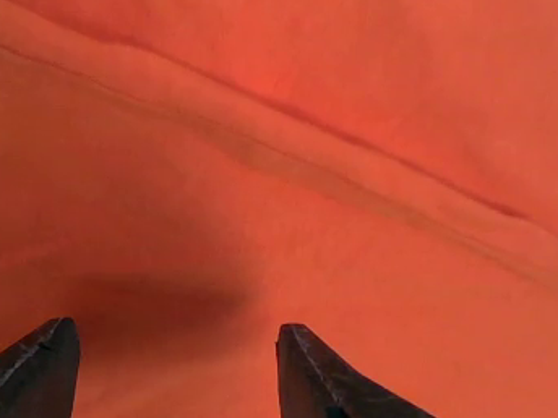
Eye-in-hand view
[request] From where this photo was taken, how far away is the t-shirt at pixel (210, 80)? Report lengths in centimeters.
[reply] ~15 cm.
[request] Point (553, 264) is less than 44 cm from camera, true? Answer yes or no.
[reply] Yes.
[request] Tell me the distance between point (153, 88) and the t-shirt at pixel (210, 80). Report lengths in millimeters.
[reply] ~14 mm.
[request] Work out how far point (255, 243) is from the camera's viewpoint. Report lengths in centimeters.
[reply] ~17 cm.
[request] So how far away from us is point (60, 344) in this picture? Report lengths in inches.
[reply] ~5 in.
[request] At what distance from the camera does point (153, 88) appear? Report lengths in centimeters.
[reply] ~14 cm.
